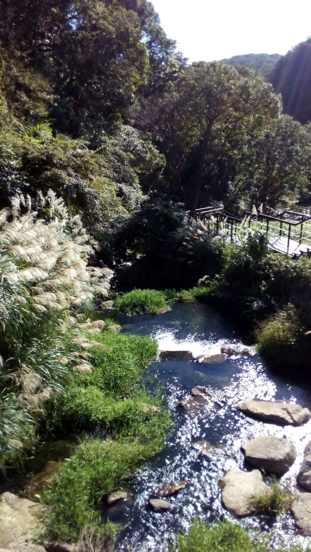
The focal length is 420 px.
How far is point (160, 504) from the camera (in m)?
4.18
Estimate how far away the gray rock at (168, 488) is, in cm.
443.4
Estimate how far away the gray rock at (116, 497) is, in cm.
425.4
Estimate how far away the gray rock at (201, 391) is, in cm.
632.0
